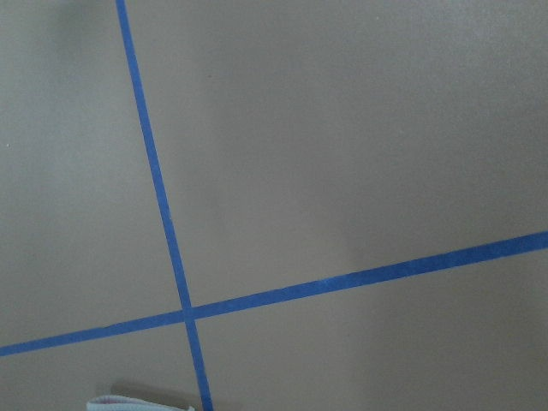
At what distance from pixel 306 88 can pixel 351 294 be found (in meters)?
0.155

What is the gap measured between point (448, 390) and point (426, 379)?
1.4 cm

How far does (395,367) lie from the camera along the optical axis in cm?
26.7

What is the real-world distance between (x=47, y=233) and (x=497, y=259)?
40.5 cm

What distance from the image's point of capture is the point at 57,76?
0.406 metres

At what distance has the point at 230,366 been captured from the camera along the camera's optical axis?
0.317 meters

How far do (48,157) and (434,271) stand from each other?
0.382m

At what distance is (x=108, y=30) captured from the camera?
37.9 centimetres

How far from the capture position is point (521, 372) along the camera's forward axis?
0.238 m

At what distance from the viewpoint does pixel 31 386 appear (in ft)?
1.349

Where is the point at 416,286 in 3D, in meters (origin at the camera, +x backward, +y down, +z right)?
(-0.263, 0.055, 0.095)

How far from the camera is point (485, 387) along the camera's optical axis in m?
0.246

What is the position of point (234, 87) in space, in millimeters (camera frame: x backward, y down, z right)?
(-322, -95, -33)

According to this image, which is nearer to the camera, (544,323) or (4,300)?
(544,323)

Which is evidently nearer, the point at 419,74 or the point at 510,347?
the point at 510,347

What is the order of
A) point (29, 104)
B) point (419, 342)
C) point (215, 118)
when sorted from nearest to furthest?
1. point (419, 342)
2. point (215, 118)
3. point (29, 104)

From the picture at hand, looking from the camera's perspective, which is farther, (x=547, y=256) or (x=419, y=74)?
(x=419, y=74)

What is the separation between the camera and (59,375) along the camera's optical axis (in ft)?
1.294

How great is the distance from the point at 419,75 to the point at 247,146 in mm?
135

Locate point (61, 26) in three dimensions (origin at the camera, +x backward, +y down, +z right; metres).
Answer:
(-0.405, -0.182, -0.219)

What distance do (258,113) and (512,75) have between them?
6.88 inches

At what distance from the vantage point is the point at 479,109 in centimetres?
25.0

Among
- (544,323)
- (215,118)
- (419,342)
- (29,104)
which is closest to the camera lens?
(544,323)
